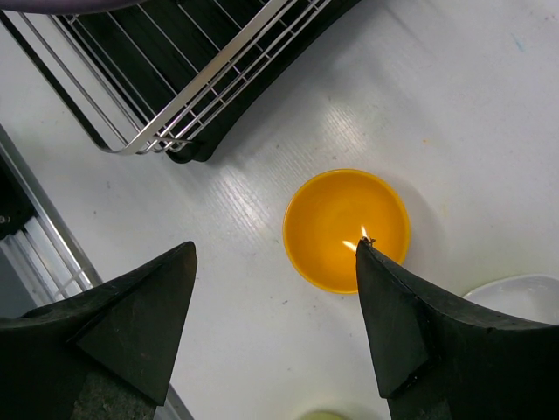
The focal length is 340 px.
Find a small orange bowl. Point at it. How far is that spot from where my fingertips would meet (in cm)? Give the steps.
Where the fingertips would meet: pixel (274, 251), depth: about 14.9 cm
Small orange bowl: pixel (342, 206), depth: about 33.7 cm
Forward = object depth - fingertip depth = 33.7 - 14.9 = 18.8 cm
Right of the fingertips: about 6.0 cm
Down from the fingertips: about -2.1 cm
Total distance = sqrt(forward^2 + right^2 + down^2) = sqrt(18.8^2 + 6.0^2 + (-2.1)^2) = 19.8 cm
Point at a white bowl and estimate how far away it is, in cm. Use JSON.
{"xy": [528, 297], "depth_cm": 30.8}
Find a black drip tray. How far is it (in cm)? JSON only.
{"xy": [150, 47], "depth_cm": 38.2}
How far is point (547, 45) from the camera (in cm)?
31.6
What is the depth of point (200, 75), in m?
0.24
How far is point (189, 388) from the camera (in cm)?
40.7
